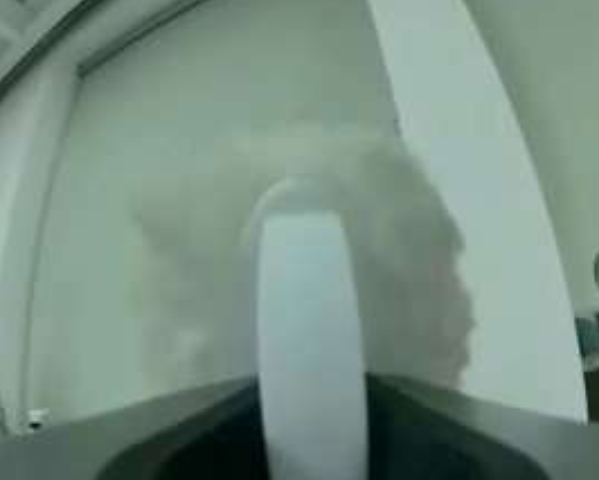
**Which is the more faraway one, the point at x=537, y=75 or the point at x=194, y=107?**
the point at x=194, y=107

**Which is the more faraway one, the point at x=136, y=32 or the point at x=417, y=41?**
the point at x=136, y=32

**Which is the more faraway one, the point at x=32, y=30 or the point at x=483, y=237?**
the point at x=32, y=30

